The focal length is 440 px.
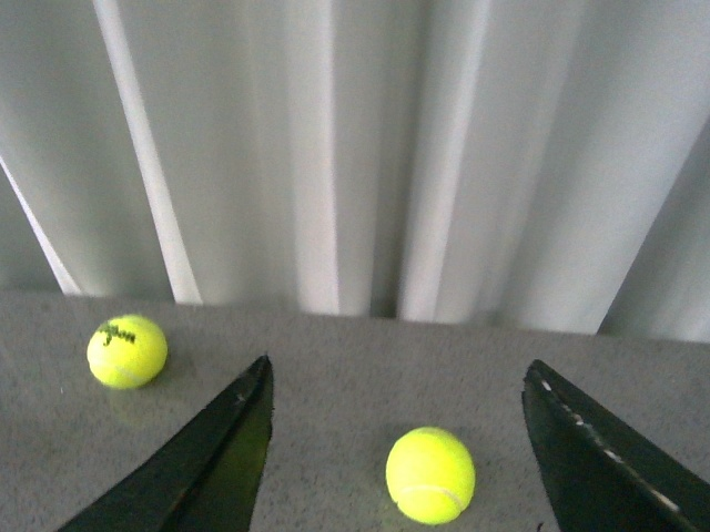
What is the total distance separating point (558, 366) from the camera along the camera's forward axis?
479 mm

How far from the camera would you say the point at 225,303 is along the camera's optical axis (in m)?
0.553

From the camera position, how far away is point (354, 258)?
0.496 meters

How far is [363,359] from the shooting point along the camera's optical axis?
0.480 m

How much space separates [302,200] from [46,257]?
352mm

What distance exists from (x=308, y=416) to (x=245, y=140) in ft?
0.912

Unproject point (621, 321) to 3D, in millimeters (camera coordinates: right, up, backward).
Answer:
(335, -64, -552)

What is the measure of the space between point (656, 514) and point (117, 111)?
50.1 centimetres

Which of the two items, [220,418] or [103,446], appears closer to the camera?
[220,418]

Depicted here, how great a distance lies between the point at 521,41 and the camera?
0.343 m

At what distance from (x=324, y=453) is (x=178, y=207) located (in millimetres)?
281

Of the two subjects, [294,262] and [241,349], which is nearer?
[241,349]

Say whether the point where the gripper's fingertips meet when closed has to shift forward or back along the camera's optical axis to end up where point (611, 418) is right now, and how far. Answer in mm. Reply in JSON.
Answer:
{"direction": "back", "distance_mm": 22}

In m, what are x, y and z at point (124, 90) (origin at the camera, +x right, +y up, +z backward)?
(-0.197, 0.155, -0.374)

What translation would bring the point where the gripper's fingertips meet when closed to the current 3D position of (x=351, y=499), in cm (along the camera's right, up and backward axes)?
(-1.1, -16.2, -25.5)

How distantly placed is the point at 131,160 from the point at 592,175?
0.467 metres

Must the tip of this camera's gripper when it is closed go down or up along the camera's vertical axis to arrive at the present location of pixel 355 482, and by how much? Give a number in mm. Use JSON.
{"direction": "down", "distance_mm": 154}

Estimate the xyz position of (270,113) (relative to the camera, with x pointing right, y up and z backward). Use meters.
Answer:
(-0.081, 0.150, -0.417)

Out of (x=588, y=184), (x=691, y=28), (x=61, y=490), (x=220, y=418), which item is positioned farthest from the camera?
(x=588, y=184)

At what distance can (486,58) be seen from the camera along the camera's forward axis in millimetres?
338

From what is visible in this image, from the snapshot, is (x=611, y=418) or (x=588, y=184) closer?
(x=611, y=418)

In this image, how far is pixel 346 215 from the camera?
1.484 ft

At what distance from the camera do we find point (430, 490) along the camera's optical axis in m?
0.309

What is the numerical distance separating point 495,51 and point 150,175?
32.9 centimetres

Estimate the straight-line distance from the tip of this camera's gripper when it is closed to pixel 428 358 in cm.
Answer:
39.5

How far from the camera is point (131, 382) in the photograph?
0.418 m

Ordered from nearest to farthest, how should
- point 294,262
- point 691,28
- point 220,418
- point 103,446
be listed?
point 220,418, point 691,28, point 103,446, point 294,262
